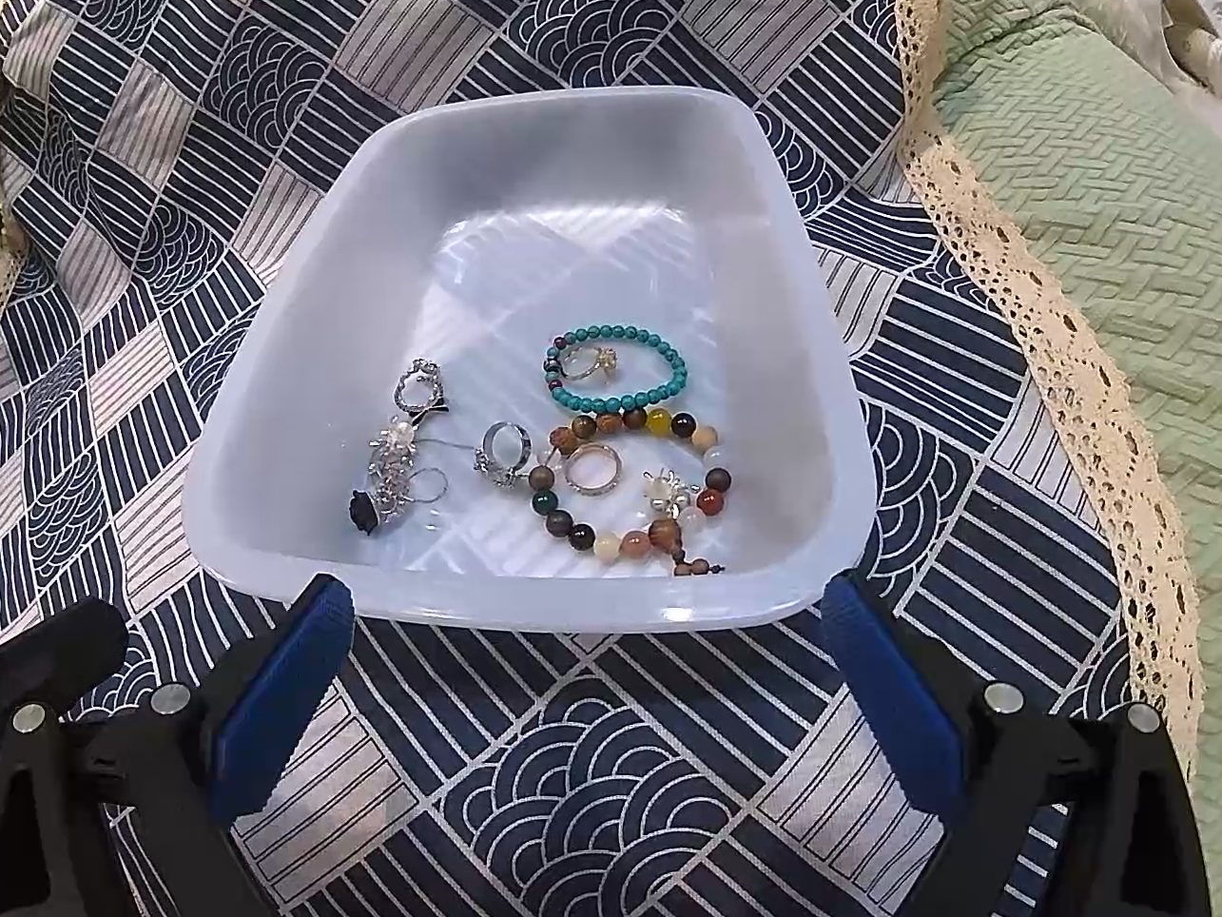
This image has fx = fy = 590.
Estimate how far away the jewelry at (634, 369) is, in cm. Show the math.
Real size ≈ 6.3 cm
Opposite edges: (543, 369), (686, 369)
Size in the image = 686 − 543 = 143 px
Depth = focal length × real size / size in the image = 590 × 6.3 / 143 = 26.0 cm
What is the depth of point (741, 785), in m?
0.15
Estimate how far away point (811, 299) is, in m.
0.18
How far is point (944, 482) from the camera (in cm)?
18.7
